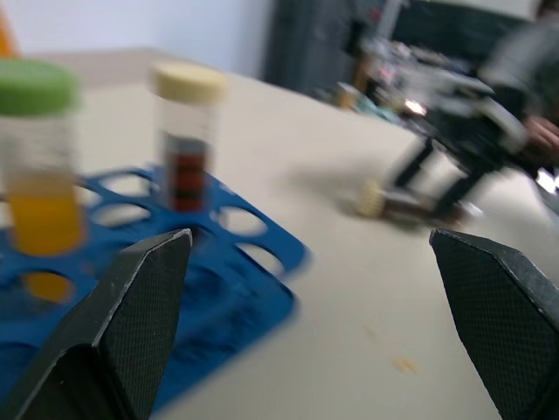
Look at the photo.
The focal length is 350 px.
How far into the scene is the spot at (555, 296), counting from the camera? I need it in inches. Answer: 2.5
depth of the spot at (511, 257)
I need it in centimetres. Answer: 7.2
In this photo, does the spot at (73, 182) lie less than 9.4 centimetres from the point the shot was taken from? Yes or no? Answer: no
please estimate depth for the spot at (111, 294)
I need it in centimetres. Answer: 6.3
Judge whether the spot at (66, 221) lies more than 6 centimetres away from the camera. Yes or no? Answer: yes
